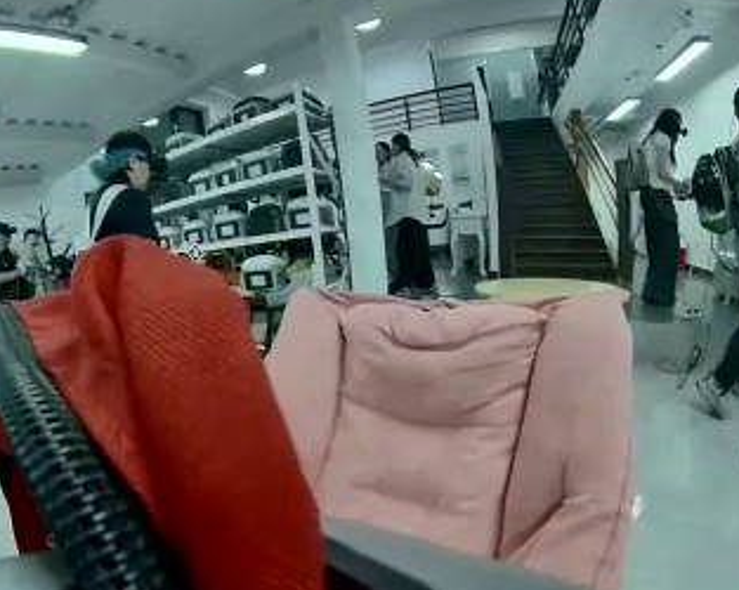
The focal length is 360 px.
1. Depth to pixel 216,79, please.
Roughly 315.8 centimetres
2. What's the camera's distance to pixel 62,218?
Roughly 408.0 centimetres
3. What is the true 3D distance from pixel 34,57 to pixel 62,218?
Roughly 298.1 centimetres
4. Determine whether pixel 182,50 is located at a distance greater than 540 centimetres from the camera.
No
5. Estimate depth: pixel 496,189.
Roughly 456.5 centimetres
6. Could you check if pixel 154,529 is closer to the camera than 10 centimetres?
Yes
